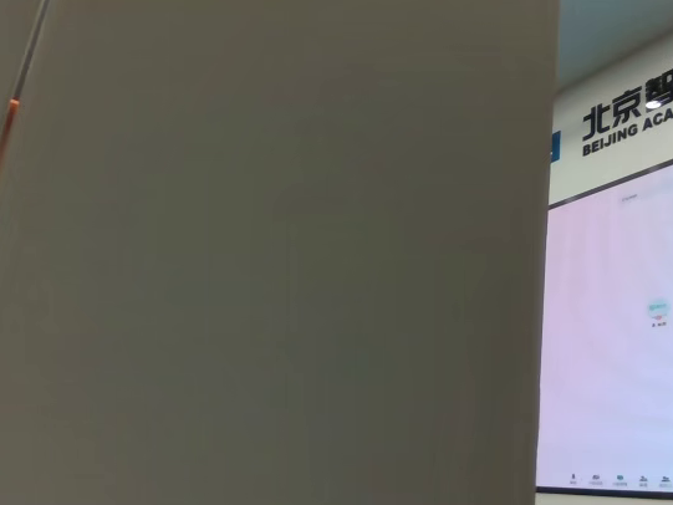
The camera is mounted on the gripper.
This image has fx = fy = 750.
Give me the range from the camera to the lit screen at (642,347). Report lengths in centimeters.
473.3 cm
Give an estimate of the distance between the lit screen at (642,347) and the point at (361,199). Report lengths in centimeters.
471.5 cm
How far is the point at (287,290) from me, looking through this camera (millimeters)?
443 mm
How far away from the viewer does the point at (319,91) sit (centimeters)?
46.3 cm
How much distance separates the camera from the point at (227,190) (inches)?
17.2 in
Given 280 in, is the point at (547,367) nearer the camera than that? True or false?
true
